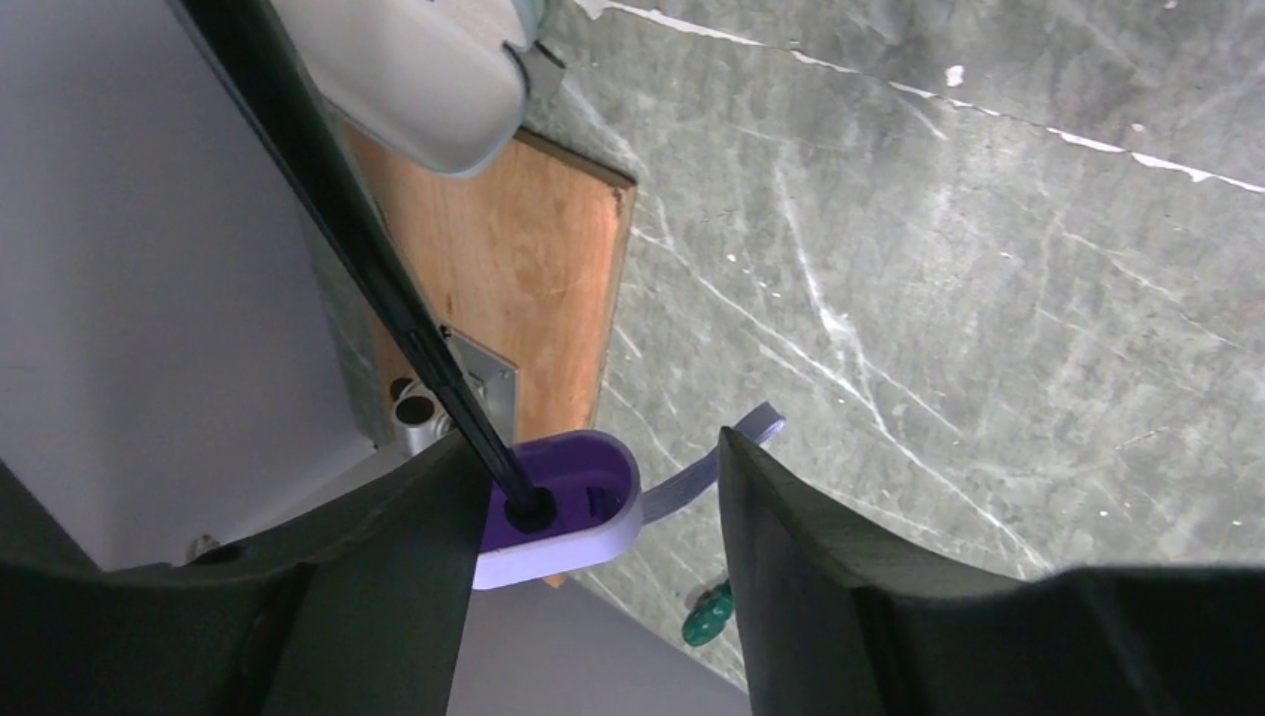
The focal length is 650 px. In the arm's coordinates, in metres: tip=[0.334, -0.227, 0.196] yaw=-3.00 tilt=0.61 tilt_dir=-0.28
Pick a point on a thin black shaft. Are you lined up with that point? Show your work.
Thin black shaft: at (291, 137)
Going straight down, the gripper lands at: (853, 181)
Gap right in the image ≈ 0.004 m
Gap up in the image ≈ 0.084 m
Image right, in the arm's axes = (cos(yaw), sin(yaw)) = (cos(-3.00), sin(-3.00)) = (-0.990, -0.141)
Image up, in the arm's axes = (-sin(yaw), cos(yaw)) = (0.141, -0.990)
Move = gap right · image right + gap up · image up = 0.004 · (-0.990, -0.141) + 0.084 · (0.141, -0.990) = (0.008, -0.084) m
Target = tip + move = (0.334, -0.227) + (0.008, -0.084) = (0.342, -0.311) m
Distance to move = √(0.008² + (-0.084)²) = 0.084 m
Lined up (within 0.02 m)? 0.084 ≥ 0.02, so no
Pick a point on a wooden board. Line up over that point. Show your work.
Wooden board: at (512, 237)
Going straight down, the gripper lands at: (853, 181)
Gap right in the image ≈ -0.190 m
Gap up in the image ≈ -0.075 m
Image right, in the arm's axes = (cos(yaw), sin(yaw)) = (cos(-3.00), sin(-3.00)) = (-0.990, -0.141)
Image up, in the arm's axes = (-sin(yaw), cos(yaw)) = (0.141, -0.990)
Move = gap right · image right + gap up · image up = -0.190 · (-0.990, -0.141) + (-0.075) · (0.141, -0.990) = (0.178, 0.101) m
Target = tip + move = (0.334, -0.227) + (0.178, 0.101) = (0.512, -0.126) m
Distance to move = √(0.178² + 0.101²) = 0.205 m
Lined up before the move (within 0.02 m)? 0.205 ≥ 0.02, so no
